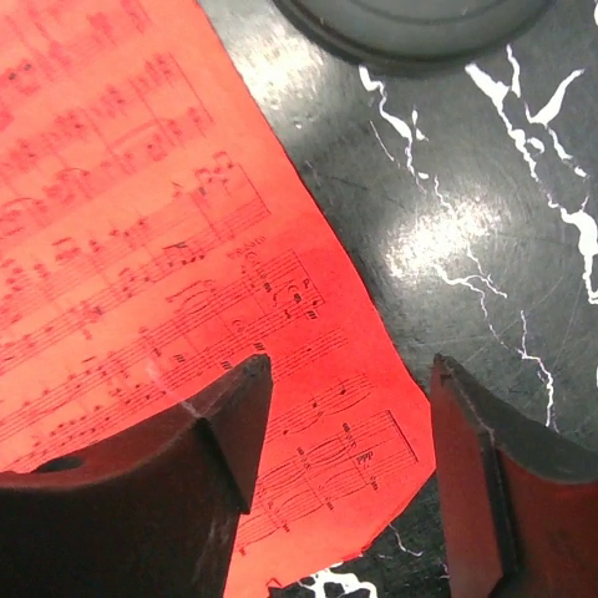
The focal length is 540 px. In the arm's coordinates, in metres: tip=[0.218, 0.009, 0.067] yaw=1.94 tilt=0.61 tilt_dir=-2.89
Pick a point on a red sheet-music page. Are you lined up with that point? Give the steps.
Red sheet-music page: at (92, 248)
Where the gripper would land, going straight down: (339, 312)
Offset right in the image ≈ -0.085 m
Offset up in the image ≈ 0.027 m
Image right, in the arm's axes = (cos(yaw), sin(yaw)) = (cos(1.94), sin(1.94)) = (-0.361, 0.933)
Image up, in the arm's axes = (-sin(yaw), cos(yaw)) = (-0.933, -0.361)
Move = offset right * image right + offset up * image up = -0.085 * (-0.361, 0.933) + 0.027 * (-0.933, -0.361) = (0.005, -0.089) m
Goal = tip + move = (0.218, 0.009) + (0.005, -0.089) = (0.223, -0.080) m
Distance to move = sqrt(0.005^2 + (-0.089)^2) = 0.089 m
Lined up (within 0.02 m)? 0.089 >= 0.02, so no
